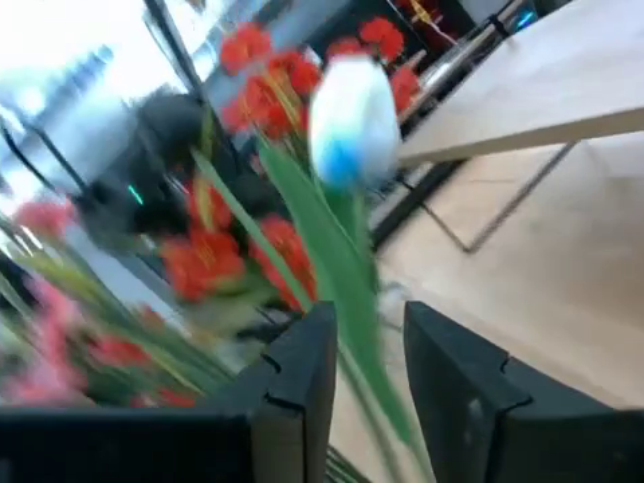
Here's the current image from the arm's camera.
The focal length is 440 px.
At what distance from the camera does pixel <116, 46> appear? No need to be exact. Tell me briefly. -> Maybe 3192 millimeters.
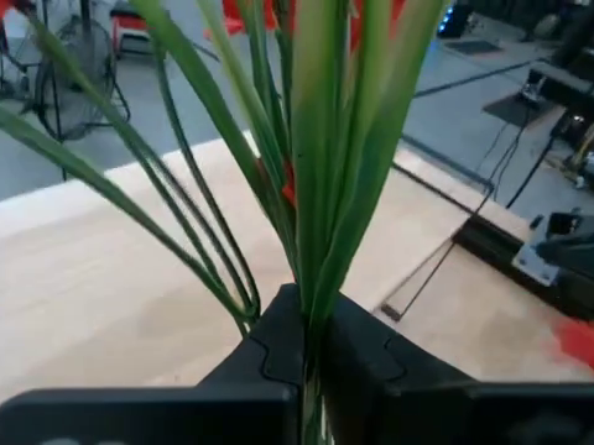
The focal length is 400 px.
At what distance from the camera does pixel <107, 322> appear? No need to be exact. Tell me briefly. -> Maybe 182 millimeters.
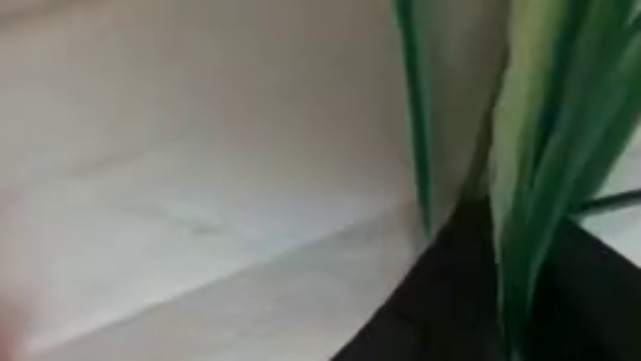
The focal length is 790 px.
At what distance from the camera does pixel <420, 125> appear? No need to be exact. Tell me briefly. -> Maybe 103 millimeters.
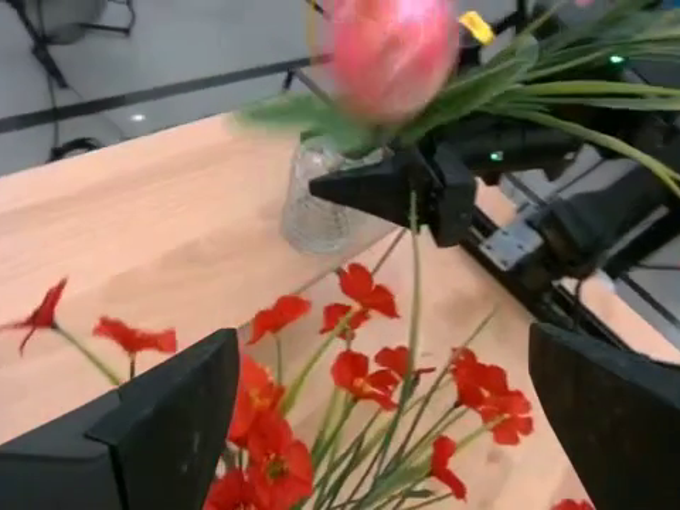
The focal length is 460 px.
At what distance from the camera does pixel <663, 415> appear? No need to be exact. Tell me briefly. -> Maybe 67 millimeters.
